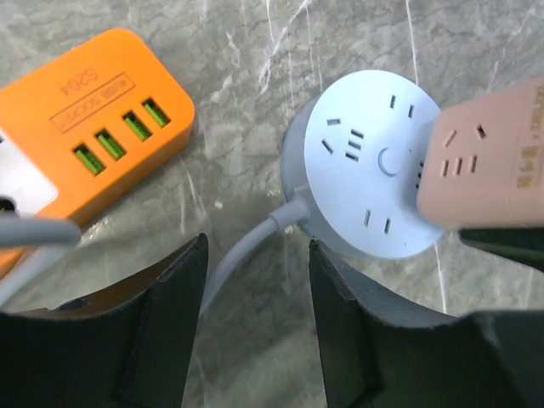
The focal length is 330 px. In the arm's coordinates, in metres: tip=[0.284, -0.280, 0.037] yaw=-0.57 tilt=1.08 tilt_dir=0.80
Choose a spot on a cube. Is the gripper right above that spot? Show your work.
Cube: at (493, 157)
Where the gripper would land: (250, 246)
Offset right in the image ≈ 0.072 m
Offset up in the image ≈ 0.033 m
Image right, in the arm's axes = (cos(yaw), sin(yaw)) = (cos(-0.57), sin(-0.57)) = (0.842, -0.540)
Image up, in the arm's axes = (-sin(yaw), cos(yaw)) = (0.540, 0.842)
Move = offset right × image right + offset up × image up = 0.072 × (0.842, -0.540) + 0.033 × (0.540, 0.842) = (0.078, -0.011) m
Goal = tip + move = (0.284, -0.280) + (0.078, -0.011) = (0.362, -0.291) m
Length of the move = √(0.078² + (-0.011)²) = 0.079 m
Lined up (within 0.02 m)? 0.079 ≥ 0.02, so no
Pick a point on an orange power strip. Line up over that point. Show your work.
Orange power strip: at (93, 110)
Where the gripper would land: (250, 246)
Offset right in the image ≈ -0.069 m
Offset up in the image ≈ 0.048 m
Image right, in the arm's axes = (cos(yaw), sin(yaw)) = (cos(-0.57), sin(-0.57)) = (0.842, -0.540)
Image up, in the arm's axes = (-sin(yaw), cos(yaw)) = (0.540, 0.842)
Move = offset right × image right + offset up × image up = -0.069 × (0.842, -0.540) + 0.048 × (0.540, 0.842) = (-0.032, 0.078) m
Goal = tip + move = (0.284, -0.280) + (-0.032, 0.078) = (0.252, -0.202) m
Length of the move = √((-0.032)² + 0.078²) = 0.084 m
Lined up before moving (within 0.02 m)? 0.084 ≥ 0.02, so no
